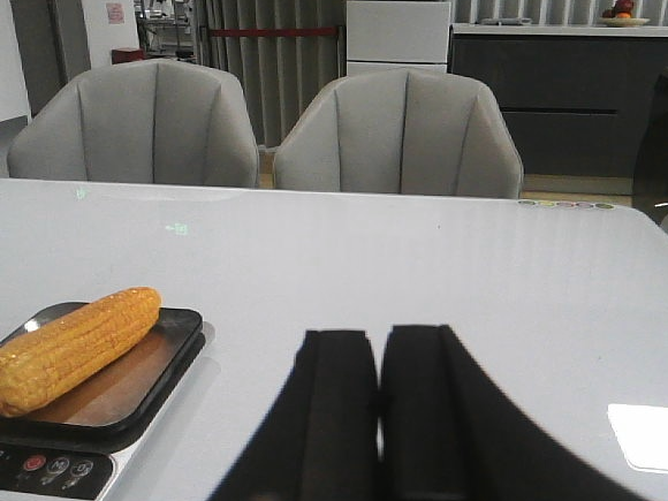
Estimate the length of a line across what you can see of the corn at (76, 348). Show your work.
Physical size: about 4.3 cm
Opposite edges: (61, 317), (90, 375)
Size in the image = sqrt((90 - 61)^2 + (375 - 317)^2) = 65 px
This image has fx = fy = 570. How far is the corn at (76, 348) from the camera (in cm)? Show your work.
Distance = focal length * physical size / size in the image = 570 * 4.3 / 65 = 37.7 cm
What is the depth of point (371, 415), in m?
0.090
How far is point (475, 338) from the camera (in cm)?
50.6
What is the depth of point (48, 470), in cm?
32.6
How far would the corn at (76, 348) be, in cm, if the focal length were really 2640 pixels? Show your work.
Distance = focal length * physical size / size in the image = 2640 * 4.3 / 65 = 174.6 cm
